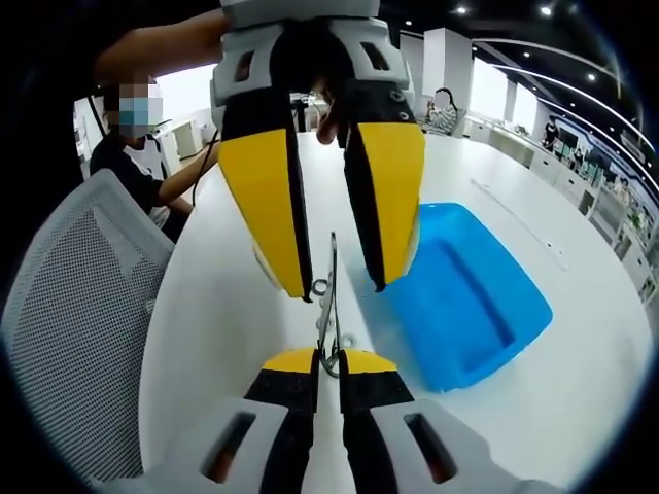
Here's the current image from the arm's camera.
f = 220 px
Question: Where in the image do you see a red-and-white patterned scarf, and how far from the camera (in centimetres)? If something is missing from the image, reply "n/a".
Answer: n/a

Question: Determine the additional camera distance of point [183, 141] over point [351, 287]. (Unit: centimetres) Tell me briefly.
Answer: by 264.7 centimeters

